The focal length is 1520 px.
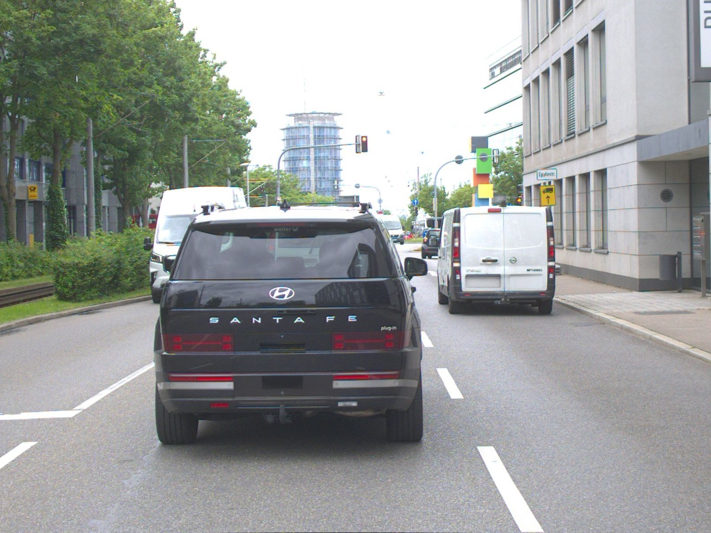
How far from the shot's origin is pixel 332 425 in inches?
402

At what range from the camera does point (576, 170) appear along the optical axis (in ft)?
145

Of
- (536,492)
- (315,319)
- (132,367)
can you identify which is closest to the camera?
(536,492)

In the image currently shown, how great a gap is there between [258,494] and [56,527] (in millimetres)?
1489

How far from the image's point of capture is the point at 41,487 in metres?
9.34

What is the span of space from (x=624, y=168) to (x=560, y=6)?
1475cm

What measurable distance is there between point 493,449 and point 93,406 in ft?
15.4

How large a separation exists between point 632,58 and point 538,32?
810 inches

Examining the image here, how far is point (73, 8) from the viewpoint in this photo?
162ft

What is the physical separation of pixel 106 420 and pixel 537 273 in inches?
574

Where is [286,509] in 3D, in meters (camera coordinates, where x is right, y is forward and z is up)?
(-0.38, 8.47, -1.34)

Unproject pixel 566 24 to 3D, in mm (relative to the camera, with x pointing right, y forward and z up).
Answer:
(6438, 46571, 7337)

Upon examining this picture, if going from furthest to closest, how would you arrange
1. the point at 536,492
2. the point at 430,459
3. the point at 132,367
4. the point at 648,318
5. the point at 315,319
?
the point at 648,318 > the point at 132,367 > the point at 430,459 > the point at 315,319 > the point at 536,492

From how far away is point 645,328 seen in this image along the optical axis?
22477 mm

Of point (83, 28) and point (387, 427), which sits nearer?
point (387, 427)

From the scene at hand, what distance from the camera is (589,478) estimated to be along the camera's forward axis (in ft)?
31.0

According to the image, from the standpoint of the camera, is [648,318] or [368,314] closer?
[368,314]

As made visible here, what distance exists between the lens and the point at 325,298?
9562 millimetres

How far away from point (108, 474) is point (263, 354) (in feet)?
4.16

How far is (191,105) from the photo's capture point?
2899 inches

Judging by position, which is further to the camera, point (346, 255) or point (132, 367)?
point (132, 367)

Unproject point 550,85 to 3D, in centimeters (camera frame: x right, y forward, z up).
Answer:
(665, 5199, 614)

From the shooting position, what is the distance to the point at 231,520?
26.8 feet
